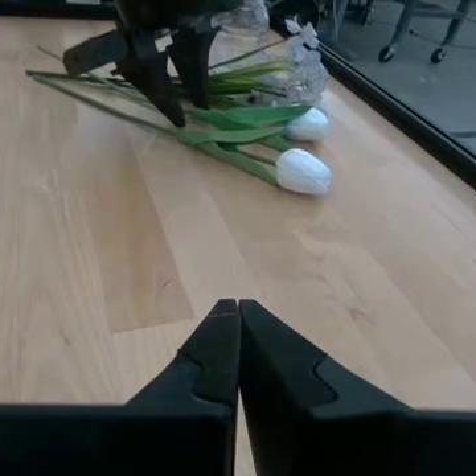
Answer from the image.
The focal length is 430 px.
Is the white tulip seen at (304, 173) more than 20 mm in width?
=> Yes.
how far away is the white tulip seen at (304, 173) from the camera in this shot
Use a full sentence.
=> The white tulip seen at (304, 173) appears at a camera distance of 335 mm.
